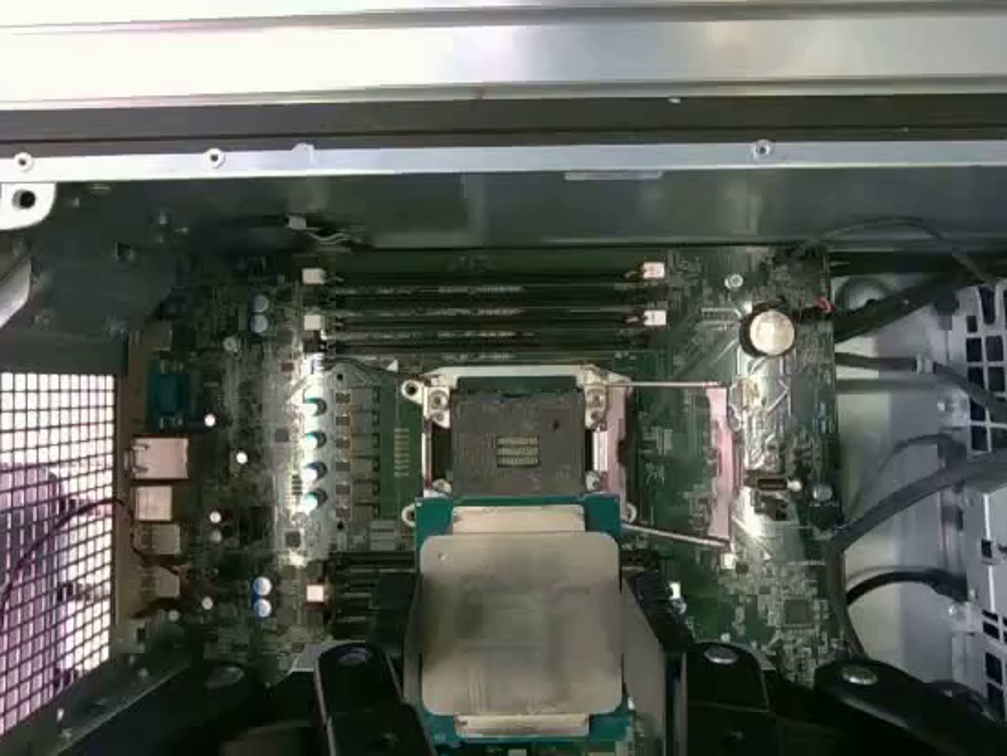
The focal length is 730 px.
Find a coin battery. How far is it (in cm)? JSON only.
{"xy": [771, 329], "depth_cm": 32.1}
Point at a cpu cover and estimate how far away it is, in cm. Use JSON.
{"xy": [716, 461], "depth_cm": 32.2}
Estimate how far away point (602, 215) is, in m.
0.281
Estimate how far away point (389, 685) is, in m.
0.101
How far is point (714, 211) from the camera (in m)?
0.277
